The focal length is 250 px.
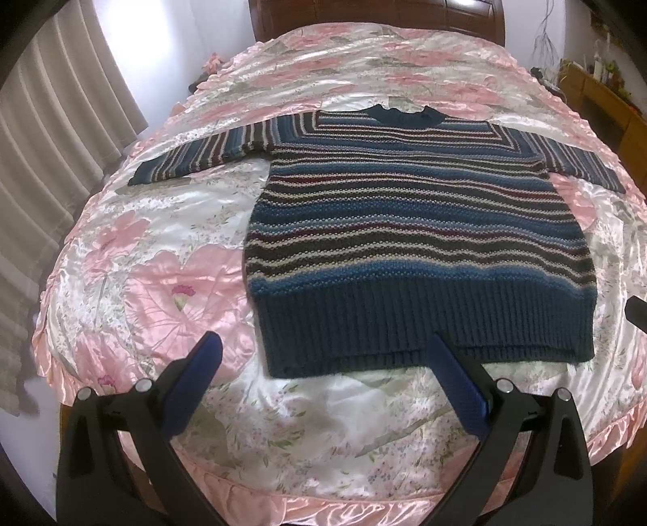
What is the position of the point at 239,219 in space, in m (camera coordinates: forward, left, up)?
(0.323, 0.118, 0.064)

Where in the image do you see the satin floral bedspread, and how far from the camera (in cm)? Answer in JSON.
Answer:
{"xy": [133, 282], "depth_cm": 27.3}

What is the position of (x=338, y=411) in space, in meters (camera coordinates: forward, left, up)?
(0.186, -0.011, -0.124)

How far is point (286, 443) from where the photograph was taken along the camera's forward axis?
0.175 metres

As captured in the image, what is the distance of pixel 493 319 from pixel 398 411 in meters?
0.132

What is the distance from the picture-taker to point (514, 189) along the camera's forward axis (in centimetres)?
30.6

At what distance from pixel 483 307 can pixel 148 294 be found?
1.287 ft

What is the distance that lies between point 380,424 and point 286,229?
233 mm

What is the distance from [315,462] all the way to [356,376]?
88mm

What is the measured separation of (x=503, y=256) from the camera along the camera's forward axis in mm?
243

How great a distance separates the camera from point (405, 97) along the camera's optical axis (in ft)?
1.769

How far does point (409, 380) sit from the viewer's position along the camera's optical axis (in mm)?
195

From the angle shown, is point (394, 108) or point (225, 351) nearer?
point (225, 351)

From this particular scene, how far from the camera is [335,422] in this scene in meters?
0.181

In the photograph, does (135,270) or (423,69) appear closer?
(135,270)

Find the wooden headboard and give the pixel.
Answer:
[375,16]

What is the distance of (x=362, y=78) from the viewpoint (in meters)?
0.633

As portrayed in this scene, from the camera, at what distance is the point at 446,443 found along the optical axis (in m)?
0.161

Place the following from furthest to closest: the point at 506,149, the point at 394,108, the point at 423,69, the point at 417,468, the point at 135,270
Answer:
the point at 423,69 > the point at 394,108 > the point at 506,149 > the point at 135,270 > the point at 417,468
